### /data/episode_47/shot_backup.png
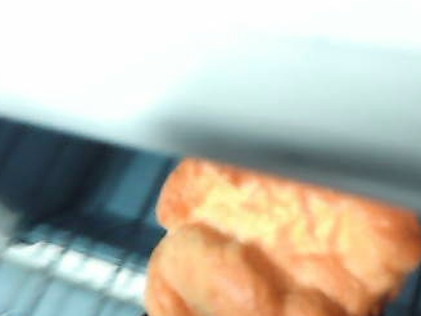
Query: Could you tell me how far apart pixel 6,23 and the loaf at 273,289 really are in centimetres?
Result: 5.5cm
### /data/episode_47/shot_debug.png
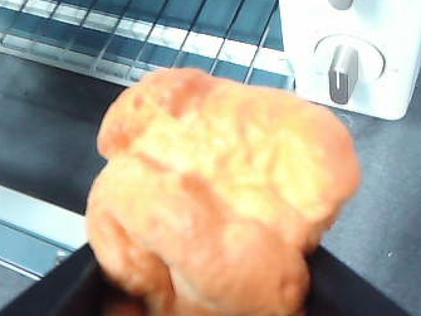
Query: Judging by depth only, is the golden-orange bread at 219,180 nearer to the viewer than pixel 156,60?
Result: Yes
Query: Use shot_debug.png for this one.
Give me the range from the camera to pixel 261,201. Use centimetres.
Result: 10.0cm
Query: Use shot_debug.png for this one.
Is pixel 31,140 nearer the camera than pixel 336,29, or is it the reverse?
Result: Pixel 336,29
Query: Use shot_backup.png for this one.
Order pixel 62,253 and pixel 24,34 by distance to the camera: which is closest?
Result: Pixel 24,34
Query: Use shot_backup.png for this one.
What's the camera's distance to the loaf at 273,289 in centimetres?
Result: 9.3cm
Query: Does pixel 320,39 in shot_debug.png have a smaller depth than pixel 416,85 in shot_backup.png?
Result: No
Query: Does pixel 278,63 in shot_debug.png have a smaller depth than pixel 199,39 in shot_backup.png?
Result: No
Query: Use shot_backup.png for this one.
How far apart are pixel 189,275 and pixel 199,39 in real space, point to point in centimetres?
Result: 4.1cm
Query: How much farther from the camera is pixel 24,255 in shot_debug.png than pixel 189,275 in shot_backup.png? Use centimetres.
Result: 24.4cm
